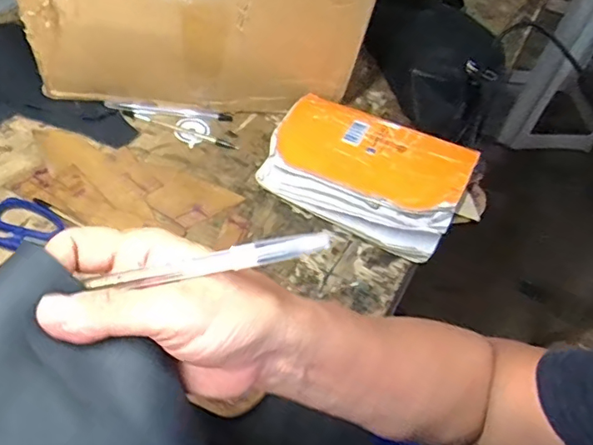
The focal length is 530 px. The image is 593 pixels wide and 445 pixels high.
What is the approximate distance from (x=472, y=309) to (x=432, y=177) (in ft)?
3.53

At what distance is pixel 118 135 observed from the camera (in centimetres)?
58.7

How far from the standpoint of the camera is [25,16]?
51.0 centimetres

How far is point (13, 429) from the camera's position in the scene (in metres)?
0.18

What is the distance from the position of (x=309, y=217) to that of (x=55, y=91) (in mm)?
323

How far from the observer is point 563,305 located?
148.2 centimetres

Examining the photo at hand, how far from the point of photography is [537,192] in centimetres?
172.7

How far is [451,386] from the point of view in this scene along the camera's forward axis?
0.32 meters

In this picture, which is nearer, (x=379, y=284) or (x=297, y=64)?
(x=379, y=284)

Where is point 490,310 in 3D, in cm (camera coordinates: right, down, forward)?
(53.0, 24.2, 150.7)

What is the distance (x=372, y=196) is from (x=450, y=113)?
0.19 meters

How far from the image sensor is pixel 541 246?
5.251 ft

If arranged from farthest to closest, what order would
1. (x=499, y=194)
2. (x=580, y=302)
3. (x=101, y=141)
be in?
1. (x=499, y=194)
2. (x=580, y=302)
3. (x=101, y=141)

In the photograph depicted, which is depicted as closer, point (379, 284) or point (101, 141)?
point (379, 284)

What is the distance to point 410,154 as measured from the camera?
552 millimetres

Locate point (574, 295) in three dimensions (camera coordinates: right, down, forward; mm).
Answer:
(741, 195, 1482)

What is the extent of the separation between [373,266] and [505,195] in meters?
1.30

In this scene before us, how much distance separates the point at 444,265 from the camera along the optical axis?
1.56m

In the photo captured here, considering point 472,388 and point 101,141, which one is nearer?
point 472,388

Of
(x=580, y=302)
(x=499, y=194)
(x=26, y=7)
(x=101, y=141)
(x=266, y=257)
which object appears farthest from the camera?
(x=499, y=194)

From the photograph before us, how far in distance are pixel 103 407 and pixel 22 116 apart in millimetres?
487

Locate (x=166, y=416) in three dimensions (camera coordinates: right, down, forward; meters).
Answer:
(-0.053, 0.078, 0.213)

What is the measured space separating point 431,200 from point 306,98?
0.612 feet
